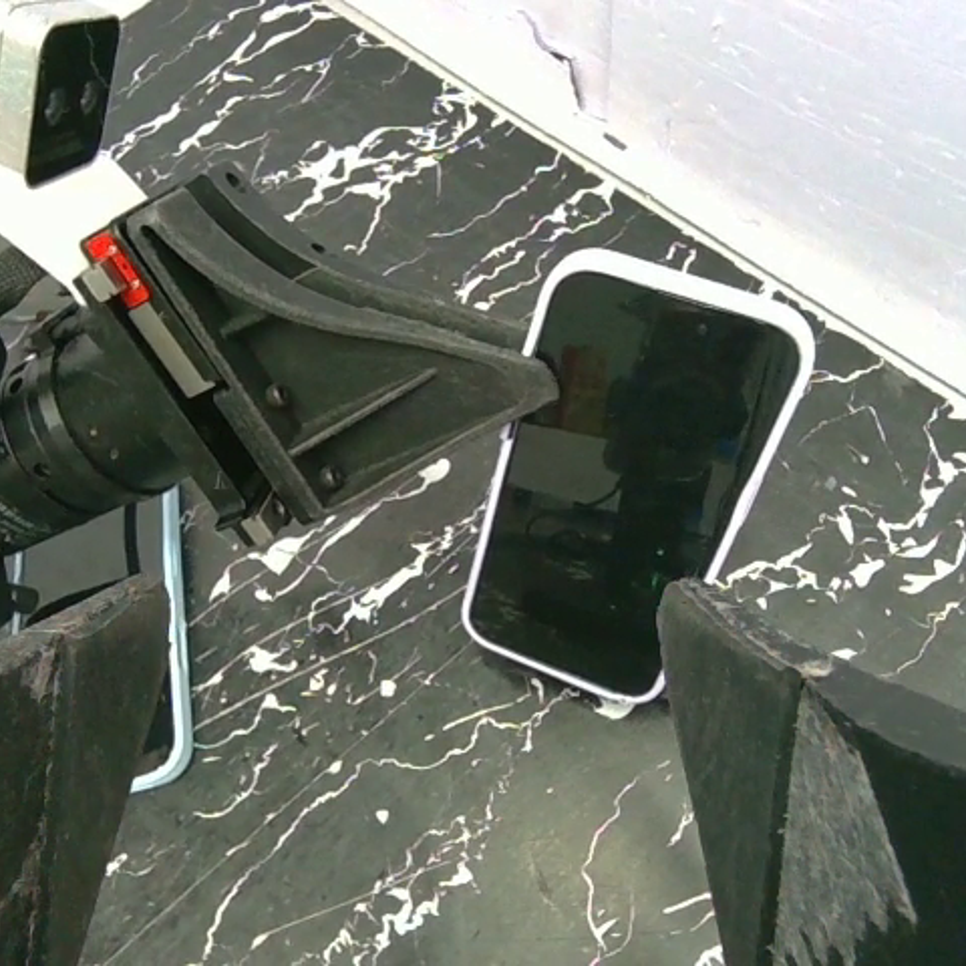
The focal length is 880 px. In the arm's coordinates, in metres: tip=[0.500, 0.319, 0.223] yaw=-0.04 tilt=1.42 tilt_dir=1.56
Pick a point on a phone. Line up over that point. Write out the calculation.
Phone: pixel (628, 467)
Spot straight below the gripper: (526, 817)
Gap right in the image: about 0.045 m
Gap up in the image: about 0.078 m
Image right, in the arm's axes = (cos(yaw), sin(yaw)) = (cos(-0.04), sin(-0.04)) = (0.999, -0.040)
Image up, in the arm's axes = (-sin(yaw), cos(yaw)) = (0.040, 0.999)
Move = gap right * image right + gap up * image up = 0.045 * (0.999, -0.040) + 0.078 * (0.040, 0.999) = (0.048, 0.076) m
Target = tip + move = (0.500, 0.319) + (0.048, 0.076) = (0.548, 0.395) m
Distance to move = sqrt(0.048^2 + 0.076^2) = 0.090 m
Lined up before moving (within 0.02 m)? 0.090 >= 0.02, so no
